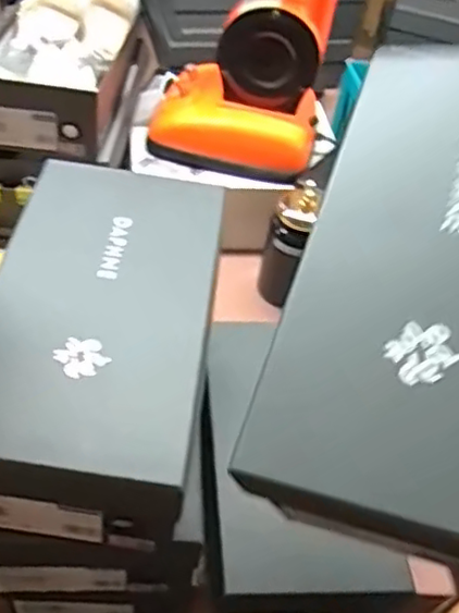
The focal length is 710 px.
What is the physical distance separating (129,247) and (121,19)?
55.8 cm

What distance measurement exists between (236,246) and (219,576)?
1.650 feet

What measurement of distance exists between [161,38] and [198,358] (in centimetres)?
92.9

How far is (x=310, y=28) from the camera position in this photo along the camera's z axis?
0.844 metres

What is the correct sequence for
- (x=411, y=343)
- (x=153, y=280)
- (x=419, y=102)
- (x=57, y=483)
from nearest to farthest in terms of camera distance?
(x=411, y=343), (x=57, y=483), (x=419, y=102), (x=153, y=280)

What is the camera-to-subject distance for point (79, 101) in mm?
815

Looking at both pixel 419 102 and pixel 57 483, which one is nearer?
pixel 57 483

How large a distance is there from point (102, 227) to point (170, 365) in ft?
0.480

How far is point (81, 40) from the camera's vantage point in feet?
3.134

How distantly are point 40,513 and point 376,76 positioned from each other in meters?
0.361

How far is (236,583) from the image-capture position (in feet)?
1.886

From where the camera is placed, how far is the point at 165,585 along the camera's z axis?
1.791ft

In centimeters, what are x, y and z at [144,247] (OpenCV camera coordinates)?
(-6.7, -4.6, 55.0)

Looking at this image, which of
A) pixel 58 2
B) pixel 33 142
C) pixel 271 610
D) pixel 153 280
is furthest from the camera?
pixel 58 2

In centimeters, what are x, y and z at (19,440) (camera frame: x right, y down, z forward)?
(-12.5, 7.9, 41.5)

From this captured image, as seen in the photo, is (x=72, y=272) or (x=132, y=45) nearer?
(x=72, y=272)

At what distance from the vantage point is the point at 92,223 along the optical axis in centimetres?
55.6

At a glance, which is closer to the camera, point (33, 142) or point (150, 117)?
point (33, 142)

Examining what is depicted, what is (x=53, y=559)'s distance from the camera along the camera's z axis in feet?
1.627

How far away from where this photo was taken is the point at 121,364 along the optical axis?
0.469 meters

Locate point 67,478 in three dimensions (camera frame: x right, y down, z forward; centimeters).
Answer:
(-9.6, 10.2, 41.5)

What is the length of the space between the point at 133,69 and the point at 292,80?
28.3 centimetres

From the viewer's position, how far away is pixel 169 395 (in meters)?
0.454
